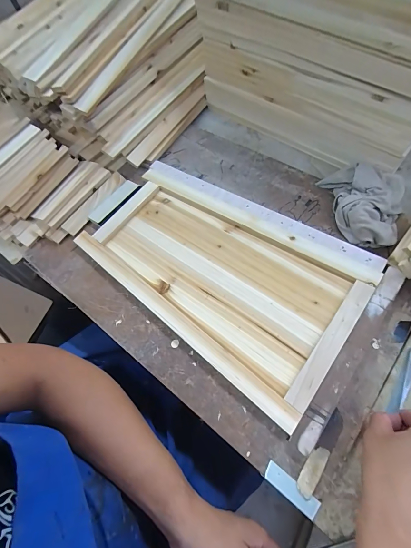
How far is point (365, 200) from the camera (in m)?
0.429
